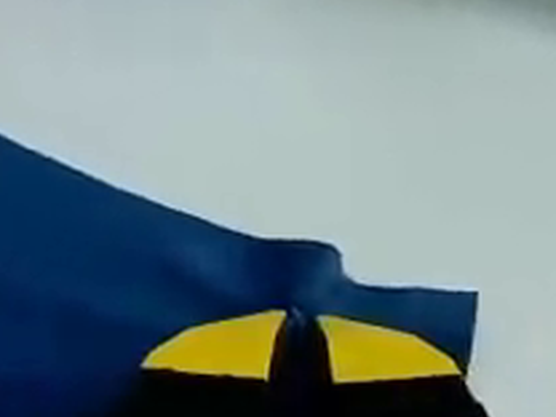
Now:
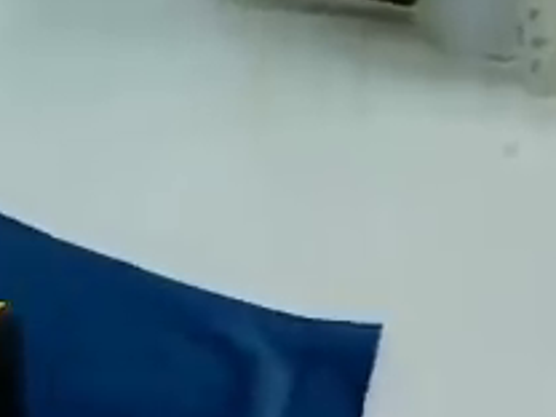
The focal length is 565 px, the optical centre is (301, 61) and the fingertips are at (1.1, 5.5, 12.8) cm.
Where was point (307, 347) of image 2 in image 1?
[396, 317]
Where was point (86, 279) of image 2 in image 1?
[145, 232]
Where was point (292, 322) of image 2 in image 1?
[377, 292]
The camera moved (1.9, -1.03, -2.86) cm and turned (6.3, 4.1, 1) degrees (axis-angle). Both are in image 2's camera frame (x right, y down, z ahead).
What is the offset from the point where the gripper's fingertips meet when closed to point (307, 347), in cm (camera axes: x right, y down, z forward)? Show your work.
Same point in image 1: (396, 317)
Lens distortion: too large to triangulate
Depth ≈ 15.8 cm
Right of the camera ≈ 0.2 cm
Down from the camera ≈ 8.8 cm
From the fingertips = (right, down, depth) - fingertips = (0.2, 8.8, 15.8) - (1.1, 5.5, 12.8) = (-0.9, 3.3, 3.0) cm
Would the fingertips close on that exact spot? no
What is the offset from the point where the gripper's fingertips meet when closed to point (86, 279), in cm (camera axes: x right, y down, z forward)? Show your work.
Same point in image 1: (145, 232)
Lens distortion: too large to triangulate
Depth ≈ 17.2 cm
Right of the camera ≈ -7.3 cm
Down from the camera ≈ 7.4 cm
From the fingertips = (right, down, depth) - fingertips = (-7.3, 7.4, 17.2) - (1.1, 5.5, 12.8) = (-8.4, 1.9, 4.4) cm
Would the fingertips close on that exact spot? no
